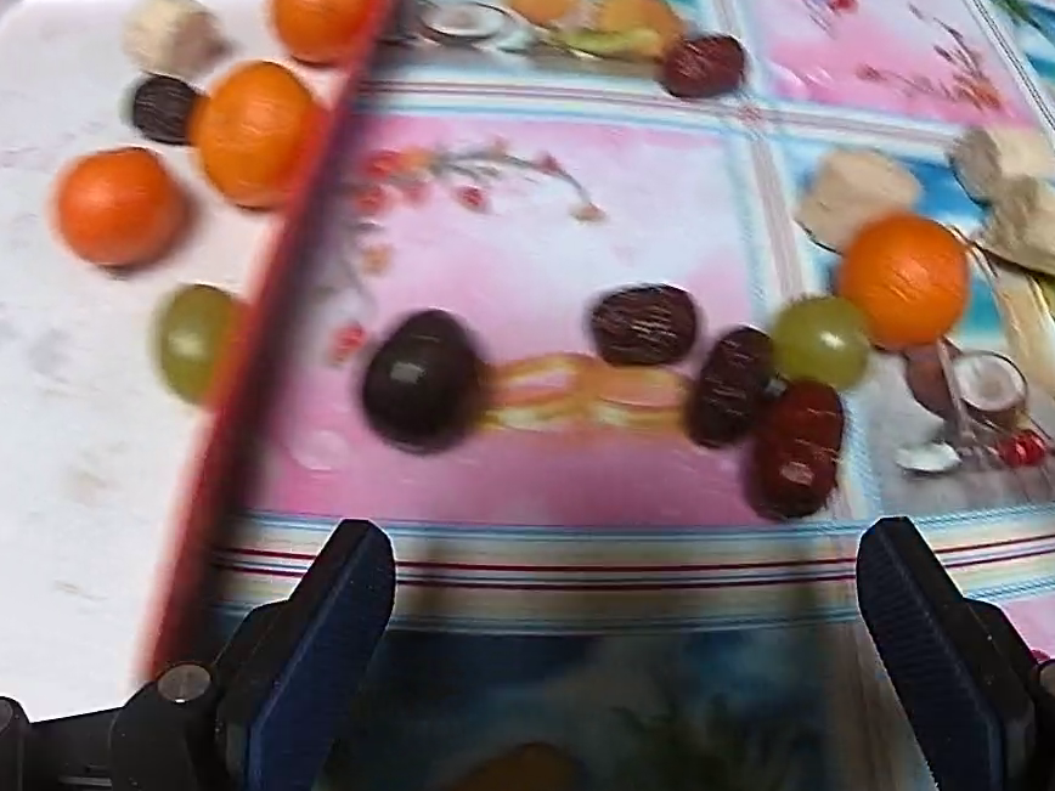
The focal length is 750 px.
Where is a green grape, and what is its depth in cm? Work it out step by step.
Location: (819, 337)
Edges: (771, 330), (869, 349)
Span in the image = √((869 − 771)² + (349 − 330)²) = 100 px
Actual span ≈ 2.3 cm
Depth = focal length × actual span / span in the image = 750 × 2.3 / 100 = 17.2 cm
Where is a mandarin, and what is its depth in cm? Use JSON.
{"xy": [907, 271], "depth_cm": 17.0}
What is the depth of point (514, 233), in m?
0.193
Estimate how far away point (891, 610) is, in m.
0.095
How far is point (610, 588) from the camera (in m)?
0.146
